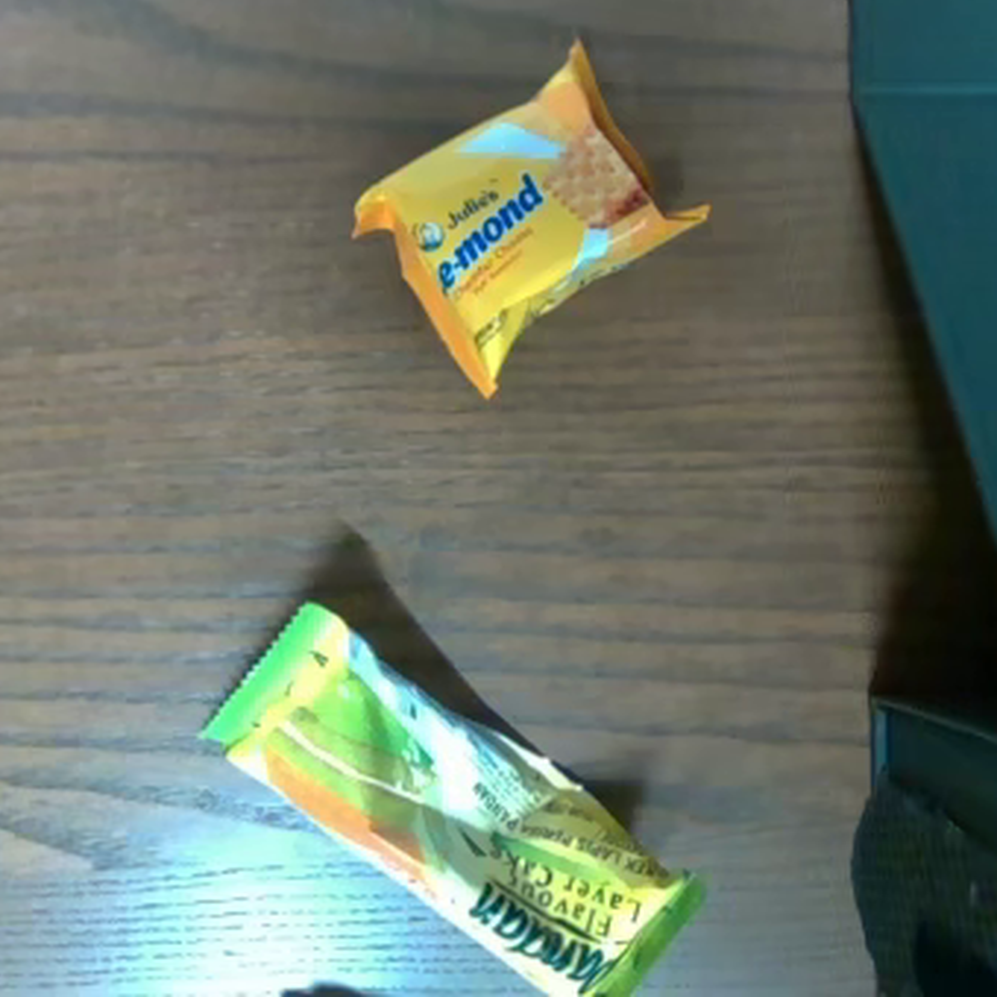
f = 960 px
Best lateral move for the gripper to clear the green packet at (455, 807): left.
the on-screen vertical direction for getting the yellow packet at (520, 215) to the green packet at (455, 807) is down
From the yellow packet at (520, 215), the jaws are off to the left as seen in the photo.
